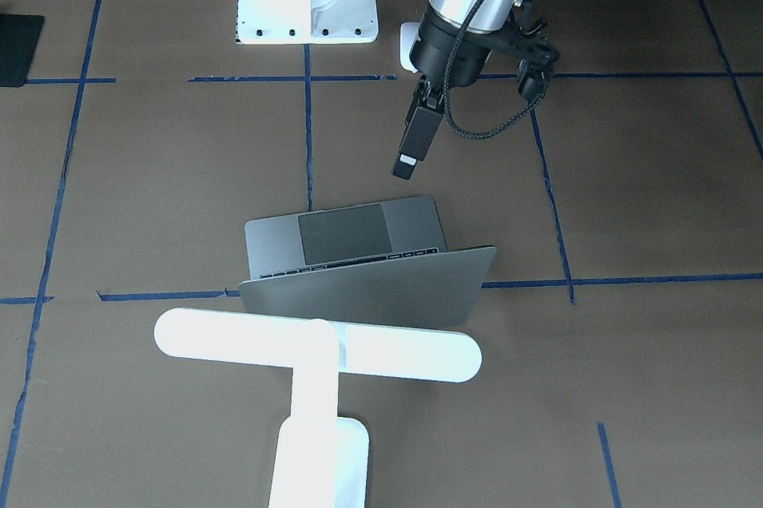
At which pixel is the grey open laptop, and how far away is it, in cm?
(387, 267), 64.1 cm
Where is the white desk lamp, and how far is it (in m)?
(321, 462), 0.416 m
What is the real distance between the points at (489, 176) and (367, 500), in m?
0.532
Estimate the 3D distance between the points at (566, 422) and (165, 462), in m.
0.549
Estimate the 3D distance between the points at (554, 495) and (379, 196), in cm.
49.3
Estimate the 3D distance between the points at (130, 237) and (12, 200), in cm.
20.7
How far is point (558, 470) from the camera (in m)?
0.746
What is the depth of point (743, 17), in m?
1.114
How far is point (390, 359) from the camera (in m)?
0.463
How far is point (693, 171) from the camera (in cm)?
95.9
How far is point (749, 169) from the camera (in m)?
0.961
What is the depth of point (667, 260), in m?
0.882
